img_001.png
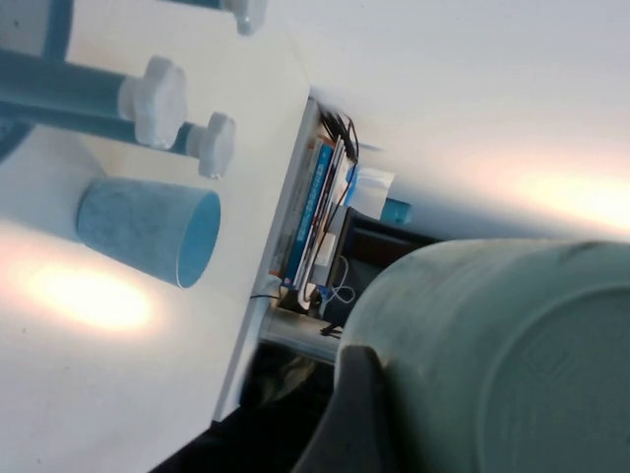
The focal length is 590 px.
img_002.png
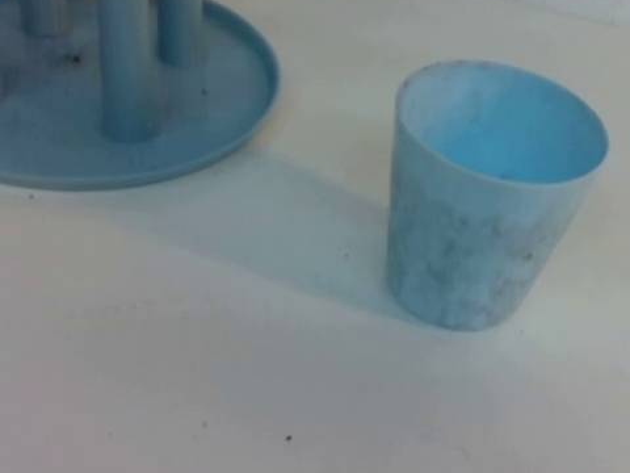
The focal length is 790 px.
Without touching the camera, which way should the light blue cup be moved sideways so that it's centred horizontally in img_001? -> right
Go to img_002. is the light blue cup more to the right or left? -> right
